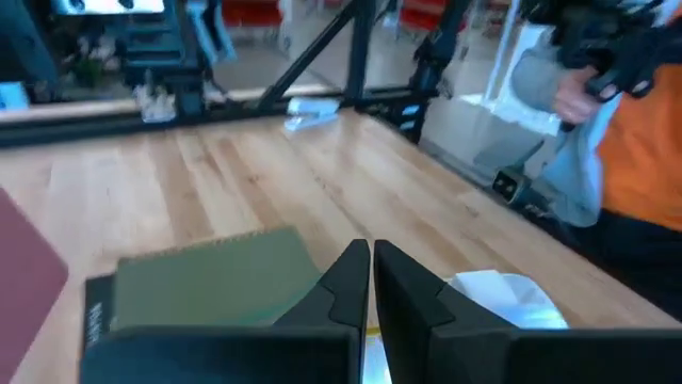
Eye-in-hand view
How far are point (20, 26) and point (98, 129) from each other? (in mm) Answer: 520mm.
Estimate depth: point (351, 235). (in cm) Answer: 44.3cm.
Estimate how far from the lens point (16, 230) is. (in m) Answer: 0.163m.
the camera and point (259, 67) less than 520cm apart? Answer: Yes.
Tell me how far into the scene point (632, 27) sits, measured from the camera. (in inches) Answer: 12.8in.
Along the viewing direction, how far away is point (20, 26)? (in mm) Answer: 140mm.
